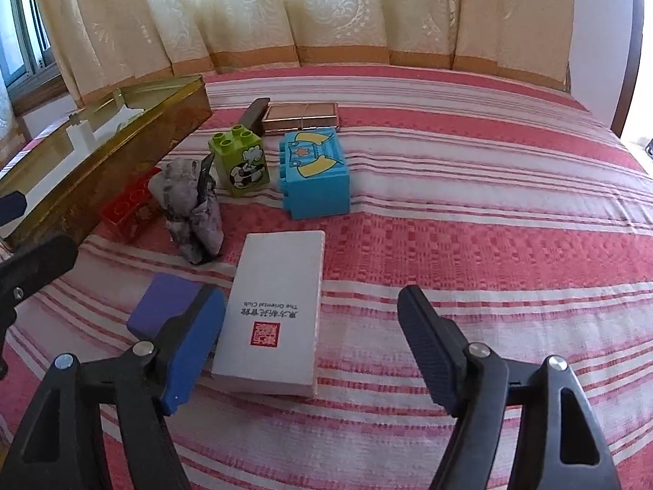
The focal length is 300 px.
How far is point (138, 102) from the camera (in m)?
0.382
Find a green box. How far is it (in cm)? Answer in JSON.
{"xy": [239, 158], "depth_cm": 20.0}
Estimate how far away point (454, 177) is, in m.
0.212
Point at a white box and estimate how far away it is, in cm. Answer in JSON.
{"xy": [266, 345], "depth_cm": 10.6}
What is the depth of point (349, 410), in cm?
10.5
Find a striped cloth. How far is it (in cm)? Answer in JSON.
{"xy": [493, 194], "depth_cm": 19.4}
